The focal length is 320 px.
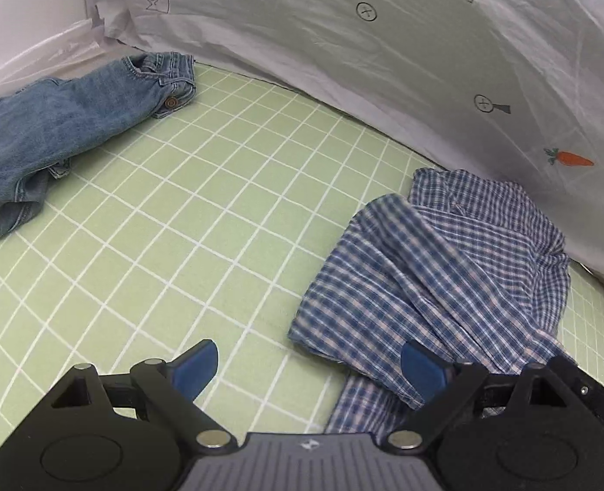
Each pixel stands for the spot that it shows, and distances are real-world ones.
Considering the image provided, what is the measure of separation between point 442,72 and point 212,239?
1.142 feet

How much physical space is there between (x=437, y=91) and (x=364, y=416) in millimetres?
399

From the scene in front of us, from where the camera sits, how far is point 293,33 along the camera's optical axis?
407 mm

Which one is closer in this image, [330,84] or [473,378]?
[473,378]

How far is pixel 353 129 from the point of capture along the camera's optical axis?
0.446 m

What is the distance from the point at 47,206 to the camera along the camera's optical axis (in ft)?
0.879

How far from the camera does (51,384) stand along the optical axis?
0.185 m

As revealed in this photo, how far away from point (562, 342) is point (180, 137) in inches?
22.71

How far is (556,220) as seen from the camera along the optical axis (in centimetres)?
40.0

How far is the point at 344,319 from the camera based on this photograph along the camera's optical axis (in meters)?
0.240

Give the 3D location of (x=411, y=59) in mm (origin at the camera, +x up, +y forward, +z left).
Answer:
(249, 361, -142)

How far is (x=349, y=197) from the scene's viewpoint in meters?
0.365

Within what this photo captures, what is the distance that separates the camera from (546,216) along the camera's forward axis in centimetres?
40.7

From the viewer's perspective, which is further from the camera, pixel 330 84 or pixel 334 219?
pixel 330 84

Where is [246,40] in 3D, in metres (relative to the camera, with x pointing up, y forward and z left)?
(0.333, 0.443, 0.091)

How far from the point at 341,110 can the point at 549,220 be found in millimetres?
374

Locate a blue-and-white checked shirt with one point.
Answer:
(440, 273)

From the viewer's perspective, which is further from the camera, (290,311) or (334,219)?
(334,219)

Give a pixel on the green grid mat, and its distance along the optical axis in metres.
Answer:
(206, 230), 0.298 metres
